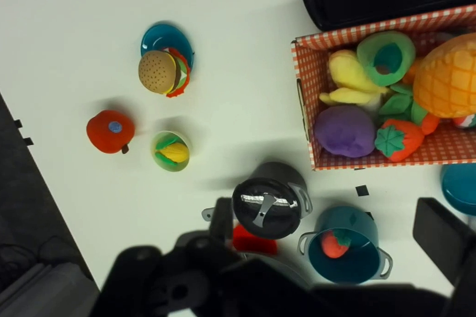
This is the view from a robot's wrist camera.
Q1. To slide the blue pot at [358, 267] to the horizontal centre of the photo, which way should it move, left or right?
A1. Left.

Q2. If this photo were mirrored horizontally, which would appear on the left, the lid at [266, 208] or the grey handle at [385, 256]?
A2. The grey handle.

Q3. To centre the grey handle in the photo, should the grey handle be slid left or right, as seen from the camera?
A3. Left.

